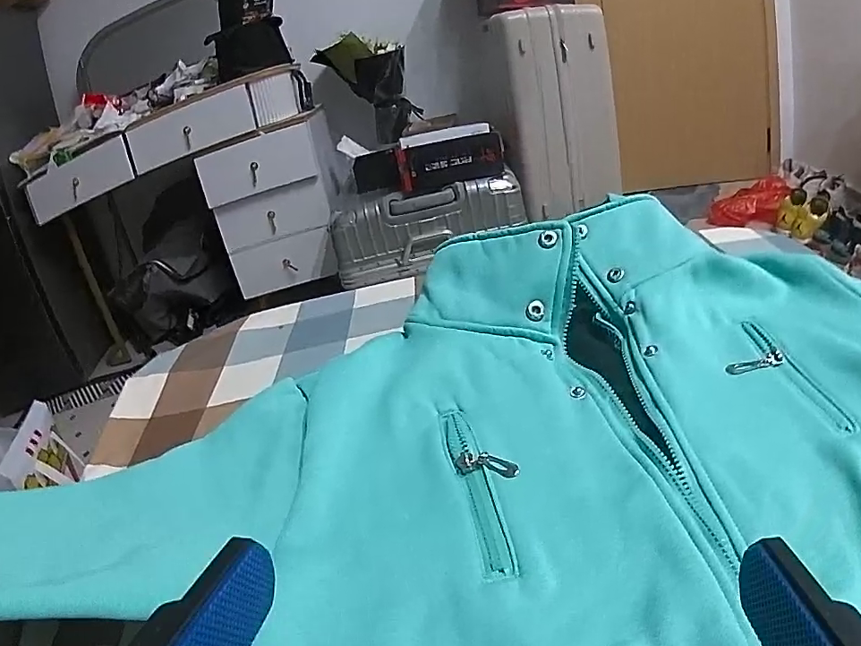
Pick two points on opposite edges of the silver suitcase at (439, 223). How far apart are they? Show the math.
Actual span ≈ 44.2 cm
Edge pixels: (334, 245), (524, 207)
Span in the image = sqrt((524 - 334)^2 + (245 - 207)^2) = 194 px
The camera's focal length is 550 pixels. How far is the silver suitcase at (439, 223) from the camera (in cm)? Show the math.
Distance from the camera = focal length * actual span / span in the image = 550 * 44.2 / 194 = 125.3 cm
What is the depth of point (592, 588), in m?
0.23
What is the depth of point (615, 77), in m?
1.72
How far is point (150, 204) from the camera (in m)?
1.51
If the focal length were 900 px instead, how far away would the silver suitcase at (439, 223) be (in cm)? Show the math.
Distance from the camera = focal length * actual span / span in the image = 900 * 44.2 / 194 = 205.1 cm
